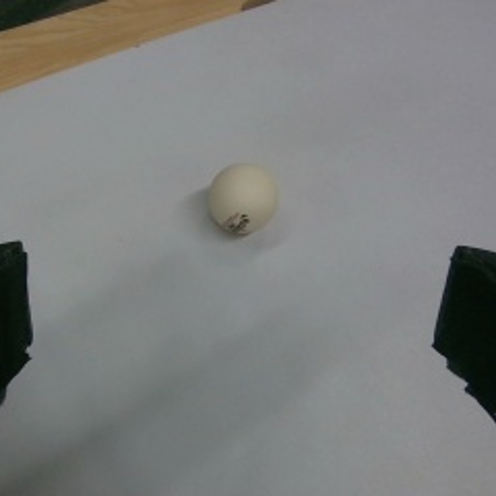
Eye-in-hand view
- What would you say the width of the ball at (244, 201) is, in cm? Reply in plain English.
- Close to 3.9 cm.
